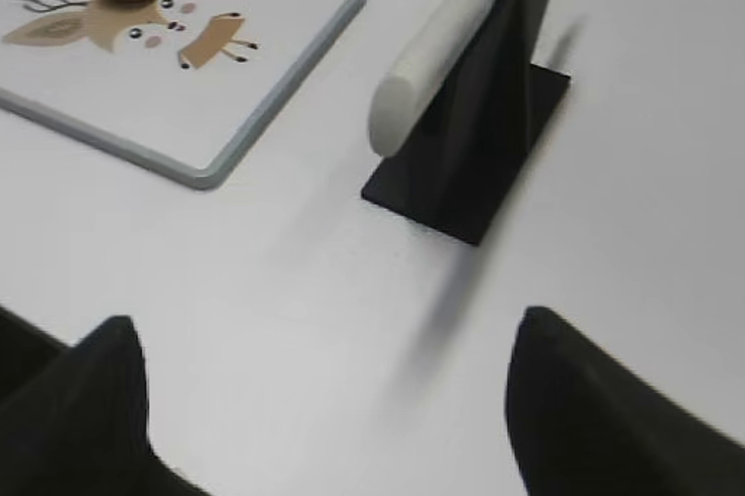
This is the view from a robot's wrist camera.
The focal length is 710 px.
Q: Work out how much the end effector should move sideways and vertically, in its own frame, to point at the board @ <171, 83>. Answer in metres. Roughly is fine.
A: 0.11 m to the left, 0.05 m down
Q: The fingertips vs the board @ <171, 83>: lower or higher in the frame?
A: lower
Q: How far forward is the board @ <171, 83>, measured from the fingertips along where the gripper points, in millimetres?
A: 415 mm
